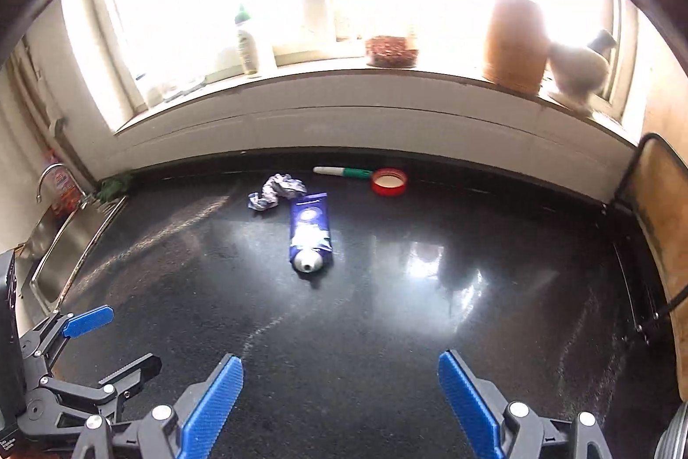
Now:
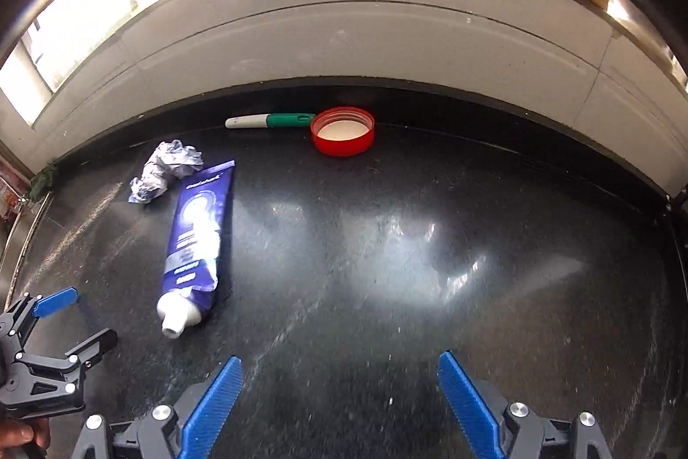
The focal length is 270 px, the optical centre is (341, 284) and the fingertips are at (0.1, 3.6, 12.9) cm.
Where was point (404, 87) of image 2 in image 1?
[424, 158]
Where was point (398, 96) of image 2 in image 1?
[421, 164]
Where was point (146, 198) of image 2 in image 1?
[264, 206]
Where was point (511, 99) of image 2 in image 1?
[485, 162]
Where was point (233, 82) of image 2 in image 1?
[321, 144]
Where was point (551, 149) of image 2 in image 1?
[513, 190]
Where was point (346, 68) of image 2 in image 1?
[392, 145]
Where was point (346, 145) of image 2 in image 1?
[391, 190]
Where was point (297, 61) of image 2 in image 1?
[363, 136]
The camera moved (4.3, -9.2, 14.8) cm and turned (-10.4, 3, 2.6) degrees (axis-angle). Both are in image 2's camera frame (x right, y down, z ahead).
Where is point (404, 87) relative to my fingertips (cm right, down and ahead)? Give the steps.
In image 1: (424, 158)
Lens distortion: too large to triangulate
Depth by eye ≈ 16.7 cm
Right of the camera ≈ 4.9 cm
Down from the camera ≈ -15.6 cm
From the fingertips = (right, down, depth) - fingertips = (4.9, -15.6, 16.7) - (0.1, 3.6, 12.9) = (4.8, -19.2, 3.8) cm
Between the fingers? no
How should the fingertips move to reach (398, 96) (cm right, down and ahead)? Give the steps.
In image 1: (421, 164)
Lens distortion: too large to triangulate
Depth by eye ≈ 17.5 cm
Right of the camera ≈ 4.5 cm
Down from the camera ≈ -15.1 cm
From the fingertips = (right, down, depth) - fingertips = (4.5, -15.1, 17.5) - (0.1, 3.6, 12.9) = (4.4, -18.7, 4.6) cm
Between the fingers? no
